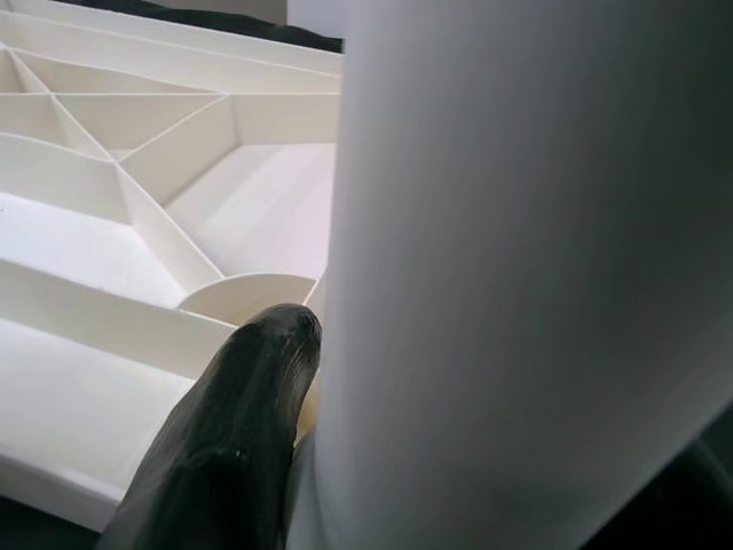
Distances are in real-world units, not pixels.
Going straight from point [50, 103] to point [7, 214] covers 6.0 centimeters.
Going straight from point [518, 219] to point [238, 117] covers 22.7 centimeters.
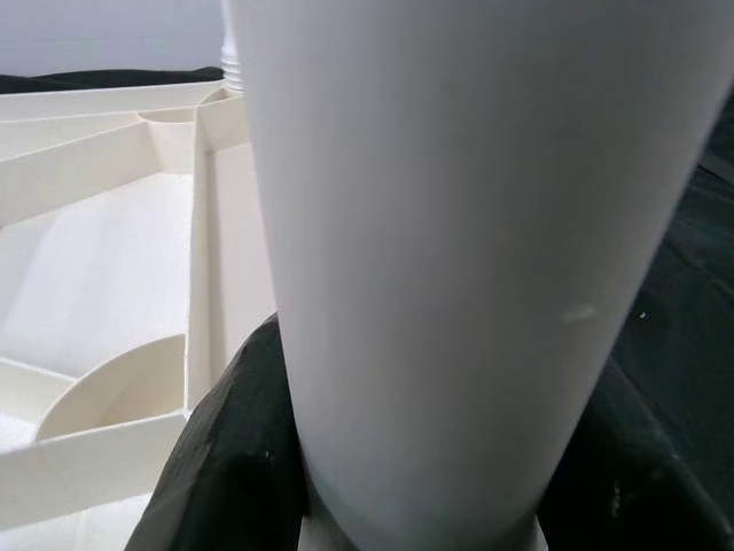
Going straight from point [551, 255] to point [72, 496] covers 12.5 centimeters.
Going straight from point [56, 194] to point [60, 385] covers 13.3 centimeters.
